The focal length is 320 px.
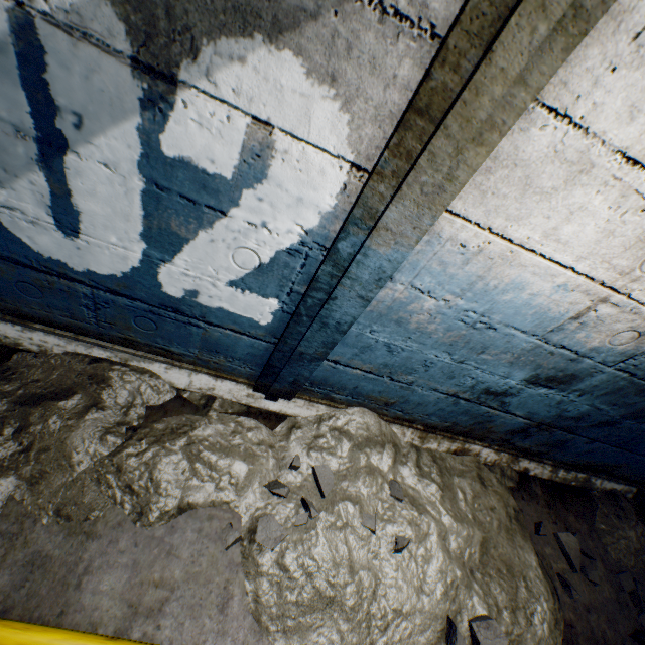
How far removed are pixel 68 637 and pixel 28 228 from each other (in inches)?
61.1

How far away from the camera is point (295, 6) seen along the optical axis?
0.71m

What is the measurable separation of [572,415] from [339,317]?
1726 millimetres

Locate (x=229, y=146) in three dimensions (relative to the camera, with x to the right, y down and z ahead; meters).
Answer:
(-0.27, -0.52, 0.95)

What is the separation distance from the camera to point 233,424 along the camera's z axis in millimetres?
1933

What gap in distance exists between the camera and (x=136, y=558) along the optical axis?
145 cm

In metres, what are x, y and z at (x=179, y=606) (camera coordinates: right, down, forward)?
(-0.63, 1.25, 1.42)

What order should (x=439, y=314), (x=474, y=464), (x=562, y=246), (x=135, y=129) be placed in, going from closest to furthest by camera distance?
1. (x=135, y=129)
2. (x=562, y=246)
3. (x=439, y=314)
4. (x=474, y=464)

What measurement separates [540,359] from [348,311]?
103 centimetres

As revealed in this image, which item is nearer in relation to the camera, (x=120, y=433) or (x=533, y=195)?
(x=533, y=195)

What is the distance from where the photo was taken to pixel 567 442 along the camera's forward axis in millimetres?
2342

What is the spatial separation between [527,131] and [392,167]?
0.36 meters

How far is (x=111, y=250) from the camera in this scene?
4.20 feet

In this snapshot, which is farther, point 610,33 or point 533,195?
point 533,195

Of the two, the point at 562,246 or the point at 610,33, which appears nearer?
the point at 610,33

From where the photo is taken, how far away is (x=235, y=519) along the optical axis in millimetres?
1688

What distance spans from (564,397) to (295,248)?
1.79 metres

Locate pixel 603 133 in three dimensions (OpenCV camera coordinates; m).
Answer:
(0.74, -0.50, 0.85)

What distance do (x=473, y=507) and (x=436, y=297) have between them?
1.71 m

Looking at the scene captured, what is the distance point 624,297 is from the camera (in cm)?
127

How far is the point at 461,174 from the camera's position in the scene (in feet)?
3.02

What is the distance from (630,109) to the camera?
2.64ft

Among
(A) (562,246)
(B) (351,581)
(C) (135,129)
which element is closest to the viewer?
(C) (135,129)
